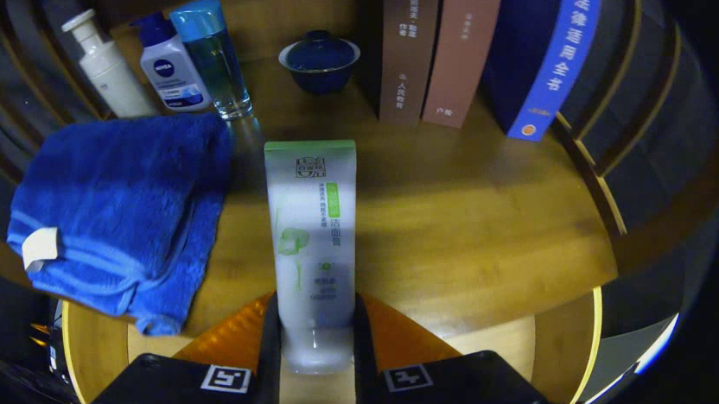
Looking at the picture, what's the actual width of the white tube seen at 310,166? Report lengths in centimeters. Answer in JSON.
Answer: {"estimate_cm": 3.4}
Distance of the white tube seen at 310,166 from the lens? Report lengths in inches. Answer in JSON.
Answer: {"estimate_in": 4.4}
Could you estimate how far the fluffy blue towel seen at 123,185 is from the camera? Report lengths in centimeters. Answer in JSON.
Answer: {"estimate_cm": 15.0}
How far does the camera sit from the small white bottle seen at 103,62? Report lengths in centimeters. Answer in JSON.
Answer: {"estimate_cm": 18.3}
